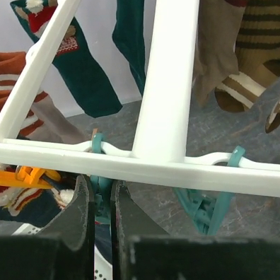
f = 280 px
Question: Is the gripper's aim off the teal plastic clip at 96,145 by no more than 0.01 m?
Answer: No.

